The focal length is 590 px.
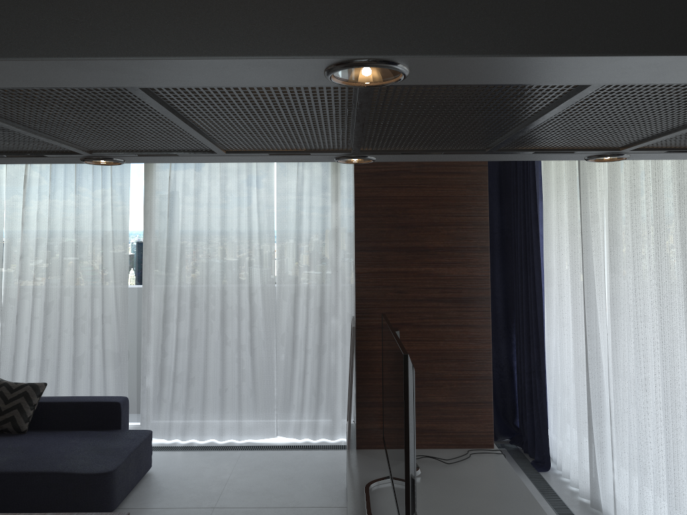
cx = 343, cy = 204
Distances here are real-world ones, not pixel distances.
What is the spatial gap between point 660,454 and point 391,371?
146 cm

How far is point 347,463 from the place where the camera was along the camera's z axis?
320 centimetres

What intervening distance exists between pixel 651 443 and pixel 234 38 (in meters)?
3.45

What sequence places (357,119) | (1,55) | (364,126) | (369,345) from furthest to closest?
(369,345)
(364,126)
(357,119)
(1,55)

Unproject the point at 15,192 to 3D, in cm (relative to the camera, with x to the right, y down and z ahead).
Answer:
(-291, -10, 524)

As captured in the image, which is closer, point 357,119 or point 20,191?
point 357,119

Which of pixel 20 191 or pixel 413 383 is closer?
pixel 413 383

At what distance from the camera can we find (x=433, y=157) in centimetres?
75

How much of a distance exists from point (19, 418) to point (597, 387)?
4.00 m

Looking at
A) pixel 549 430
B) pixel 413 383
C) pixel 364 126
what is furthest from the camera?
pixel 549 430

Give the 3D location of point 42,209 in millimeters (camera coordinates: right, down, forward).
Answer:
(-2667, 44, 5253)

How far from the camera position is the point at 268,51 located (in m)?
0.34

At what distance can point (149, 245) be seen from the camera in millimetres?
5171

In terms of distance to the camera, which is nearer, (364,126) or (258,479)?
(364,126)

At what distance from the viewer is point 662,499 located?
2.94 m

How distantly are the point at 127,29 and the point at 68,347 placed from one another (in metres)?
5.53

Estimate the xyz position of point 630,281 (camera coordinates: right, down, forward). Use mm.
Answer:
(1572, 420, 3248)

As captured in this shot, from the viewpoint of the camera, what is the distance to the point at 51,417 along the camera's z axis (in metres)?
4.49

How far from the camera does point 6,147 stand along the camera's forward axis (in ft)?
2.21

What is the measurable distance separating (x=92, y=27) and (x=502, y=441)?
5349 millimetres

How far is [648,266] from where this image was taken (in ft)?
9.95

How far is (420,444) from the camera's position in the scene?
11.2 ft

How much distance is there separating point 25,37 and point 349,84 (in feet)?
0.64
